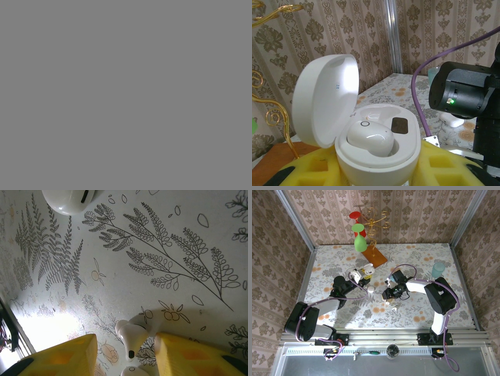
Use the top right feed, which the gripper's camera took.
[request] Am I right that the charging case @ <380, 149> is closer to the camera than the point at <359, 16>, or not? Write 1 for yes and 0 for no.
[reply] 1
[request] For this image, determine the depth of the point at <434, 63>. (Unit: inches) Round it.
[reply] Approx. 30 in
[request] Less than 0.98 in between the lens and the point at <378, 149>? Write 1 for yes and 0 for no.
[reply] 0
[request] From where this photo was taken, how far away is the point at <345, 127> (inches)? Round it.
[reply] Approx. 3 in
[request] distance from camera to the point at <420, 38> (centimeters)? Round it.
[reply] Approx. 75 cm
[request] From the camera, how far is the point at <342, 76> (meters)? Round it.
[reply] Approx. 0.09 m
